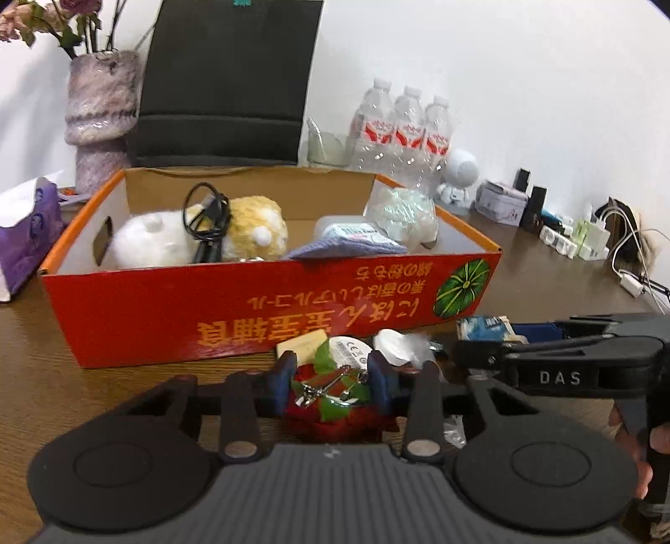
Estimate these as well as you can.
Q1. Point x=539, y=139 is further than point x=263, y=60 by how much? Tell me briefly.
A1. Roughly 10.5 inches.

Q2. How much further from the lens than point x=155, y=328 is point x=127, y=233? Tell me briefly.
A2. Looks like 1.0 inches.

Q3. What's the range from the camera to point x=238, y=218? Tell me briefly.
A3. Depth: 8.2 inches.

